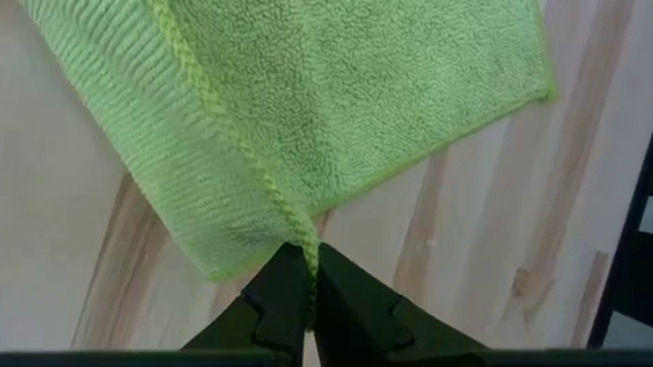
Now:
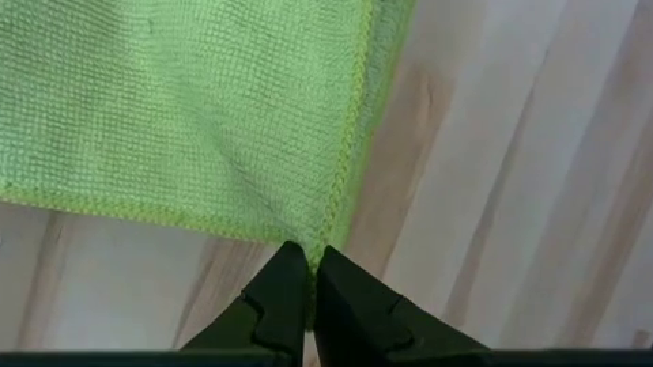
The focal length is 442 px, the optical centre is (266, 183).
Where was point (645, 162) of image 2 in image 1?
[593, 72]
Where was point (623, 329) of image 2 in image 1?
[583, 252]
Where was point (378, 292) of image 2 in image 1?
on the gripper
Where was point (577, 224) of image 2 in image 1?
[537, 130]
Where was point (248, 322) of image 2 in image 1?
on the gripper
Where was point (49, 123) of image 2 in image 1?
out of view
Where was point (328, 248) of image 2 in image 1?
on the gripper
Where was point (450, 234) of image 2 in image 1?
[416, 124]
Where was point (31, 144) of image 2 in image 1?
out of view
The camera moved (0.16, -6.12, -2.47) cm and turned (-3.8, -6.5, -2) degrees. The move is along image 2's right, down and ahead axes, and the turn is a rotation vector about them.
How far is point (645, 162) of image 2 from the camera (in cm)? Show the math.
In image 1: (593, 72)
Lens distortion: small
Without the rotation = (593, 72) rotated by (3.8, 6.5, 2) degrees = (691, 41)
Disparity in y = 41 − 162 = -121 px
Pixels from centre = 41 − 183 = -142 px
Depth = (focal length × move down − pixels from centre × move ahead) / disparity = (442 × (-6.12) − (-142) × (-2.47)) / (-121) = (-2705.04 − 350.74) / (-121) = -3055.78 / (-121) = 25.3 cm
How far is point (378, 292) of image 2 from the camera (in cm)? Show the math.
In image 1: it moves with the camera, so can't triangulate
Depth by eye ≈ 7.6 cm
